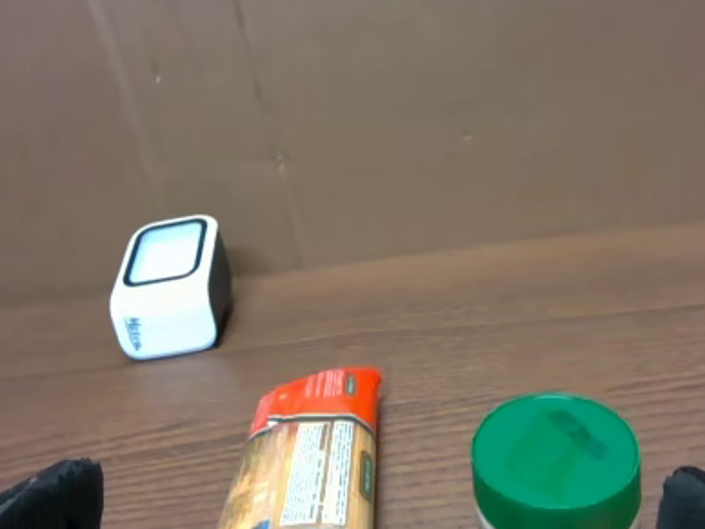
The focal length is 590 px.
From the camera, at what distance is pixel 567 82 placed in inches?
21.38

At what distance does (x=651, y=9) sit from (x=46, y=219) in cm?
66.1

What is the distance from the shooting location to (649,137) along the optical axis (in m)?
0.55

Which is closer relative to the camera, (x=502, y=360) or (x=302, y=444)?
(x=302, y=444)

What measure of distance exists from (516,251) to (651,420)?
0.28 m

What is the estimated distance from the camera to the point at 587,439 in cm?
23.1

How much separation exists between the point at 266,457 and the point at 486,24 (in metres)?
0.42

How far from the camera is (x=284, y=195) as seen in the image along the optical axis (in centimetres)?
63.3

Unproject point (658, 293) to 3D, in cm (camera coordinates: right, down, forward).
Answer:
(25.3, 2.4, 47.3)

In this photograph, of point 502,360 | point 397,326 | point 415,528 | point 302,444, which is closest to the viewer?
point 415,528

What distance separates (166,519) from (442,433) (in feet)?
0.58

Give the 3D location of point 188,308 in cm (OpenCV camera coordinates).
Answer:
(-14.1, 3.8, 51.6)

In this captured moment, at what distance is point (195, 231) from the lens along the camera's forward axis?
0.57 meters

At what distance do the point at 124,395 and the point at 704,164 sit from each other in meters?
0.57

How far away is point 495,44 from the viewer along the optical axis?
1.767 feet

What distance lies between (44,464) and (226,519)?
0.19 meters

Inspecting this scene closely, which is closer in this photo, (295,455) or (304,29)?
(295,455)

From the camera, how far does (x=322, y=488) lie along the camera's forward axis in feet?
0.99

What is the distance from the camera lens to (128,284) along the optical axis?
21.01 inches

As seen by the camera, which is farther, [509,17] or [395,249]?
[395,249]

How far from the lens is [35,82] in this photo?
617mm

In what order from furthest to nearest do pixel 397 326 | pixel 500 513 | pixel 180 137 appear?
pixel 180 137 > pixel 397 326 > pixel 500 513

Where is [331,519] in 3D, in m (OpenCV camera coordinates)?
(-0.010, 0.124, 0.284)
